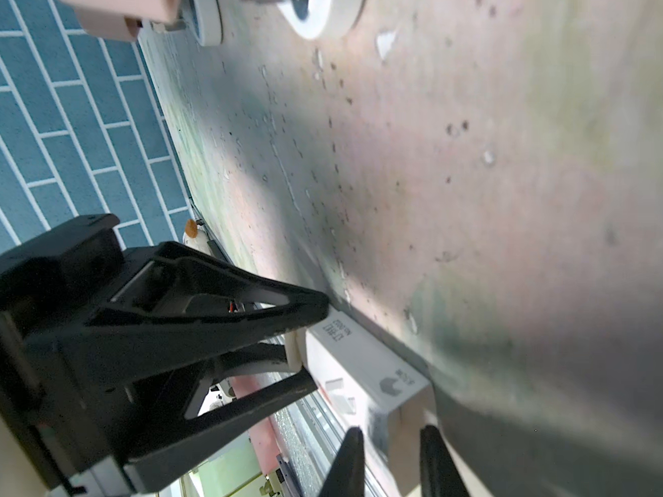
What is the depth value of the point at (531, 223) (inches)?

1.9 inches.

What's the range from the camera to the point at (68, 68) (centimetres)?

59.2 centimetres.

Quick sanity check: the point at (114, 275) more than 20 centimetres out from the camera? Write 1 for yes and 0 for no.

0

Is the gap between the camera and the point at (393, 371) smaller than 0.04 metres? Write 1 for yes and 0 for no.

0

